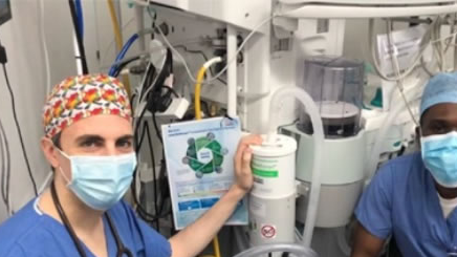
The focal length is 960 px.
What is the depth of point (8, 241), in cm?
200.7
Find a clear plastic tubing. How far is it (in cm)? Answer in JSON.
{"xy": [316, 153], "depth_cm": 253.3}
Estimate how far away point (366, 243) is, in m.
2.662
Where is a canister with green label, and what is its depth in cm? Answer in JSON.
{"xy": [273, 194], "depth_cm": 249.0}
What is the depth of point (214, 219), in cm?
250.0
